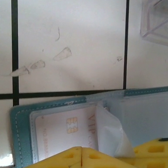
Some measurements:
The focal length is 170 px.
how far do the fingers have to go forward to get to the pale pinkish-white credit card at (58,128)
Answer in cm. 3.5 centimetres
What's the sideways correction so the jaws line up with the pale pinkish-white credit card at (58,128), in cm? Left: 1.7 centimetres
